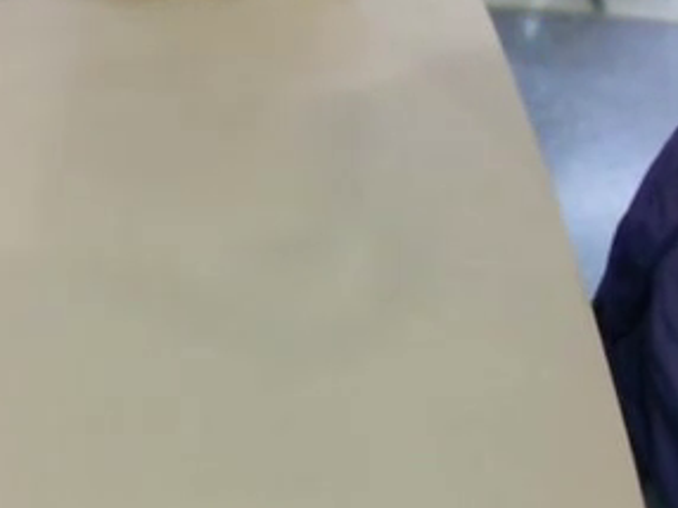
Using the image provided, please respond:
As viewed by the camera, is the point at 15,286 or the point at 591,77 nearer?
the point at 15,286

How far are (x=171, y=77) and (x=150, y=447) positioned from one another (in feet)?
1.068

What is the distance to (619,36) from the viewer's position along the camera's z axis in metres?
2.279

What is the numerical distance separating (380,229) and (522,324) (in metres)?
0.122

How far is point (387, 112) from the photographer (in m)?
0.693

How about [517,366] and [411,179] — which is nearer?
[517,366]

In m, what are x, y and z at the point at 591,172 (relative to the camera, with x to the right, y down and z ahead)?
(0.586, -0.198, 1.955)

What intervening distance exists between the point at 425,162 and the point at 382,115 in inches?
2.26

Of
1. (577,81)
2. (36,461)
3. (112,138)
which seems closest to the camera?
(36,461)

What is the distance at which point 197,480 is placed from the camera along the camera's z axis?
0.499 meters

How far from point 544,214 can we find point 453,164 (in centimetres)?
7.9

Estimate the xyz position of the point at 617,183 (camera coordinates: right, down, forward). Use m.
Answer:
(0.647, -0.173, 1.946)

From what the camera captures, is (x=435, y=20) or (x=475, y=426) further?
(x=435, y=20)

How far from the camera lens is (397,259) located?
609mm

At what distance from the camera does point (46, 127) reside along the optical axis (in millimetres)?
655

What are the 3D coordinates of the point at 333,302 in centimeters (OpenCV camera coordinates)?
(-0.4, 3.2, 58.3)

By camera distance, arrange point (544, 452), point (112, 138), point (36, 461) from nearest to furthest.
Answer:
point (36, 461), point (544, 452), point (112, 138)

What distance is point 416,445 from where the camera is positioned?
20.79 inches

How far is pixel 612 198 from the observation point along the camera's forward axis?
192.0 cm

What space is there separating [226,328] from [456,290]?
16.2 cm

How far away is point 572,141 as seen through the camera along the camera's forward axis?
6.579ft

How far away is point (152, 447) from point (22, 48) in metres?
0.395

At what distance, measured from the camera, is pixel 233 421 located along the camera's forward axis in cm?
52.5
